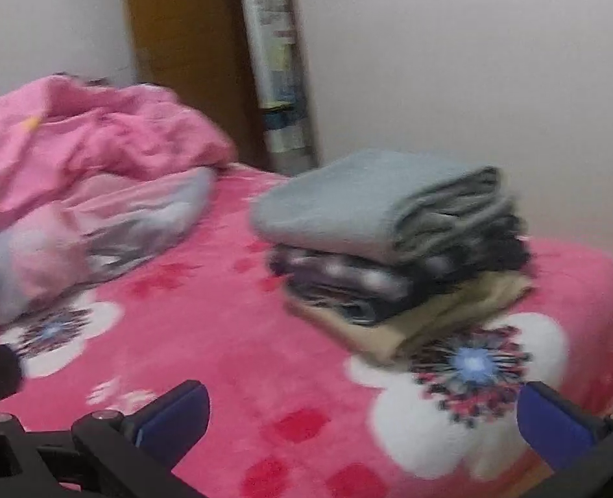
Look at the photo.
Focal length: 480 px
Question: Which is at a greater distance from the camera, the spot at 364,30 or the spot at 551,17?
Answer: the spot at 364,30

Question: what depth is the spot at 335,155 at
Measure in inches.
Answer: 78.9 in

Question: If you measured from the camera, how much farther would the spot at 203,61 be than the spot at 573,366, in inches?
Answer: 73.8 in

Question: which of the spot at 474,172 and the spot at 530,371 does the camera see from farther away
Answer: the spot at 474,172

Question: I'd like to know the distance between the spot at 203,61 and the spot at 551,17. Measure in inches.
Answer: 69.9 in

